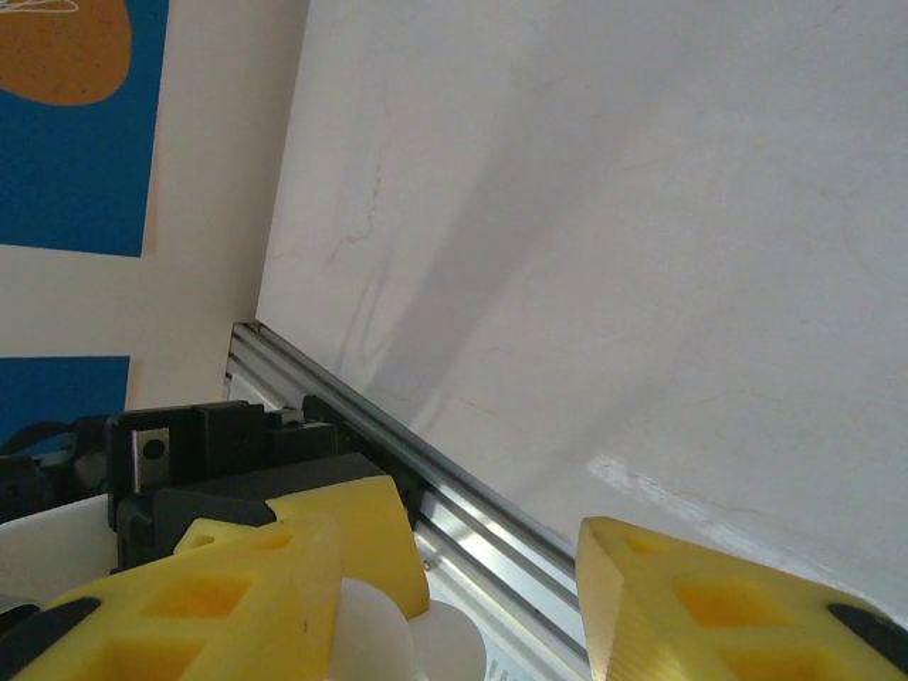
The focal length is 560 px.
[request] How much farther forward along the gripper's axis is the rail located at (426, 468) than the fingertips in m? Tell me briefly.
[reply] About 0.317 m, forward only.
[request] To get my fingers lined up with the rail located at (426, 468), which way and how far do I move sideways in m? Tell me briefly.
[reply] About 0.026 m to the left.
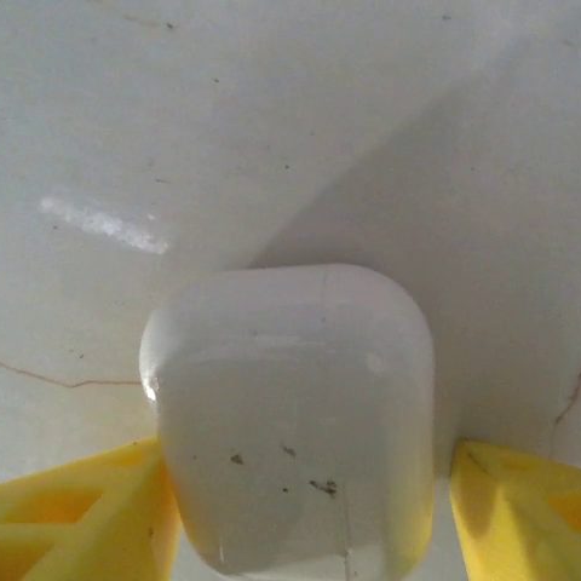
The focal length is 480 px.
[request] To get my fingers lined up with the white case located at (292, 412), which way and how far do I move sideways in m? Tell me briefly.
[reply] About 0.004 m to the left.
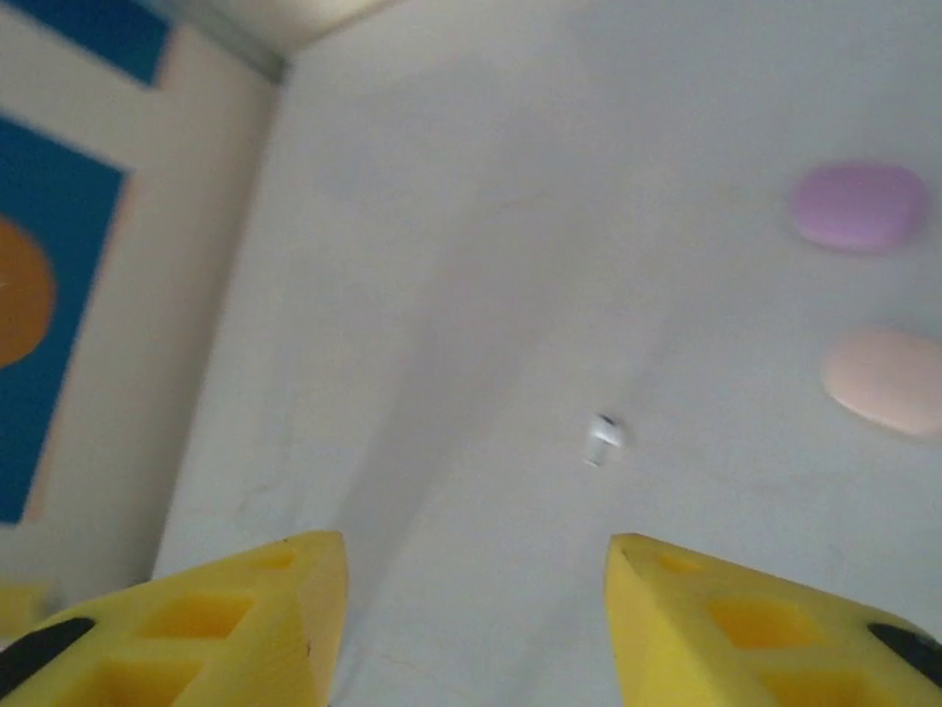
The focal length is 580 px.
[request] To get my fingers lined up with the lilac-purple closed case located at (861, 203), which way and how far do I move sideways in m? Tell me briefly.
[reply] About 0.192 m to the right.
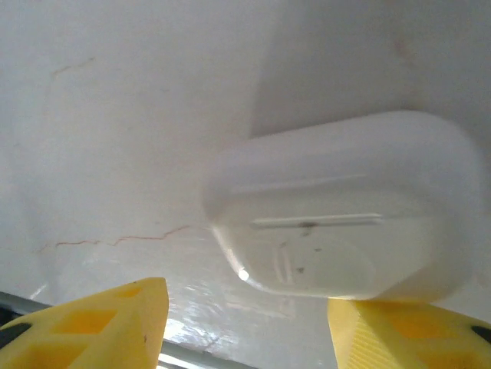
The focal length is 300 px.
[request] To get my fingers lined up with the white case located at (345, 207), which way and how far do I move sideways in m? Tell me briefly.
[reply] About 0.022 m to the right.
